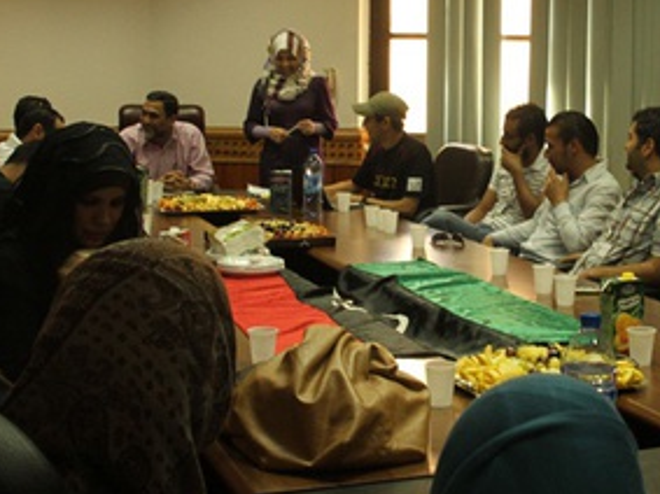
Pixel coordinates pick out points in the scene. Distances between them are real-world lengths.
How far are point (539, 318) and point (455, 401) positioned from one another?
0.82 m

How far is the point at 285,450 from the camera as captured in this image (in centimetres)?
214

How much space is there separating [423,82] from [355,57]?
521 millimetres

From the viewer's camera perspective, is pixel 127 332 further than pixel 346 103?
No

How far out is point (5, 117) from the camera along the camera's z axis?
827 centimetres

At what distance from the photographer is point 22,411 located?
4.98 feet

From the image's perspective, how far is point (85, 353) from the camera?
1509mm

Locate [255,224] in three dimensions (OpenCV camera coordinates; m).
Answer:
(-0.25, -0.08, 4.46)

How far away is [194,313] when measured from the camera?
1.58 metres

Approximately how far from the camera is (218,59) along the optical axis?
8432 millimetres

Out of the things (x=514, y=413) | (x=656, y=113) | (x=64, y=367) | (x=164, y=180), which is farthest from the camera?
(x=164, y=180)

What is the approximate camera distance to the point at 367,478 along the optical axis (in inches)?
83.1

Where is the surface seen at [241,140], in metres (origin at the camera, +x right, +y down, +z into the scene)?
(-0.56, -0.69, 8.38)

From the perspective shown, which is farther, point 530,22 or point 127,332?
point 530,22

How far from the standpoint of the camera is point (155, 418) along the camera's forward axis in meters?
1.51

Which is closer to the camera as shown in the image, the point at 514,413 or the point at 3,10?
the point at 514,413

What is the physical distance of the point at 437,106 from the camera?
7.95 meters

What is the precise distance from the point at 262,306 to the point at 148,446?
6.68ft

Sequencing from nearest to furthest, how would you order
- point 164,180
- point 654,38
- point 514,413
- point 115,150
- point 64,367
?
point 514,413 < point 64,367 < point 115,150 < point 164,180 < point 654,38

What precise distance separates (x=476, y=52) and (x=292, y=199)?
93.2 inches

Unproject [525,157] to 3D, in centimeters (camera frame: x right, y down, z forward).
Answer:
(88, -40, 570)

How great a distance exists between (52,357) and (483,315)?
193 cm

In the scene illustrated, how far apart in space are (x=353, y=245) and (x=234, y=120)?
392 cm
